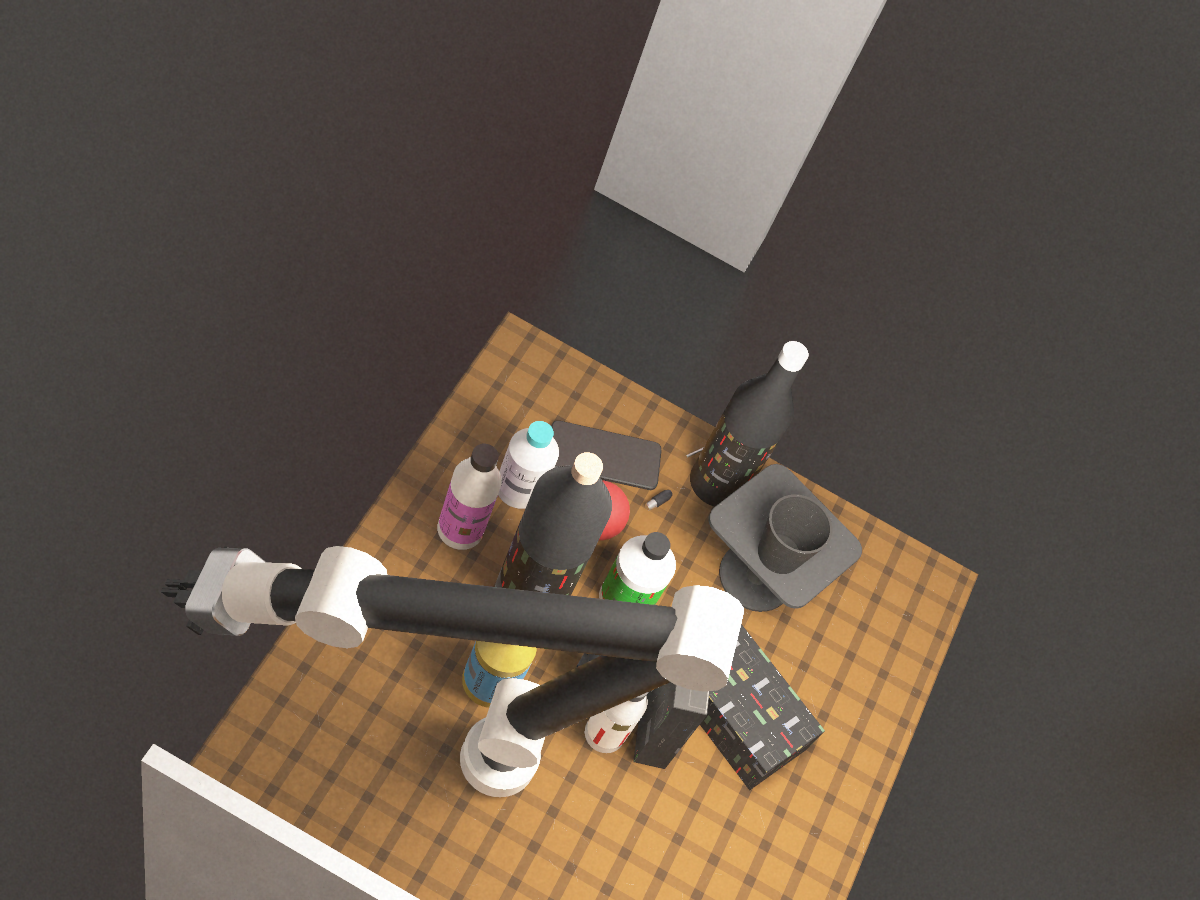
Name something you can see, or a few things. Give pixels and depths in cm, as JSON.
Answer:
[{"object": "phone", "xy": [614, 453], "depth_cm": 202.5}]

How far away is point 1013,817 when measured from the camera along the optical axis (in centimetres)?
291.3

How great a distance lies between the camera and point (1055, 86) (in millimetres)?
3969

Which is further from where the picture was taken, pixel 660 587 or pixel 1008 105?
pixel 1008 105

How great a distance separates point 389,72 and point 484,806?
84.12 inches

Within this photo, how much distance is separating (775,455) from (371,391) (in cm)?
81.3

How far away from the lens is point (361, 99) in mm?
3425

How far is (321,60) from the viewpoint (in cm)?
345.5

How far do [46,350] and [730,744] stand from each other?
1.70 metres

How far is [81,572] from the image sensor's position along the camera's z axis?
273.9 centimetres

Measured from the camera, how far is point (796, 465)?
3.20m

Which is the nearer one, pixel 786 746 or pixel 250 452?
pixel 786 746

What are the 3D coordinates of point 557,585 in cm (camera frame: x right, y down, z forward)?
(-4.8, 15.2, 178.9)

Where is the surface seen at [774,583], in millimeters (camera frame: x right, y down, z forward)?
(202, 155, 1848)

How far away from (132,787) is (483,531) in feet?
3.33

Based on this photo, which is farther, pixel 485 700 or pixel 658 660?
pixel 485 700

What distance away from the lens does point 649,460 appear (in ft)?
6.67

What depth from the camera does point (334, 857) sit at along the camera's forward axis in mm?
1534
